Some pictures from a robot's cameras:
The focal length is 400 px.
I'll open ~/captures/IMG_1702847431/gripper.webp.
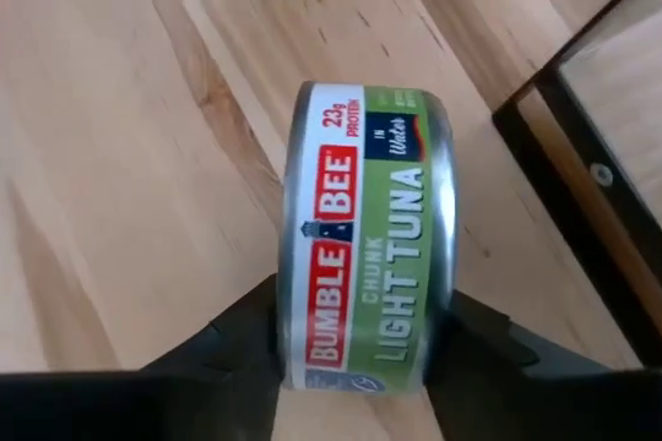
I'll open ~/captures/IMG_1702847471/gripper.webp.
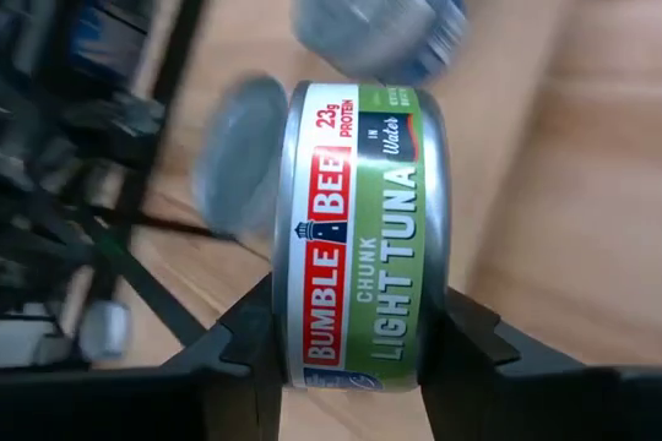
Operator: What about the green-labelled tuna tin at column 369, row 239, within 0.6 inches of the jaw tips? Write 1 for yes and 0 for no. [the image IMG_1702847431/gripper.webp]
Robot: 0
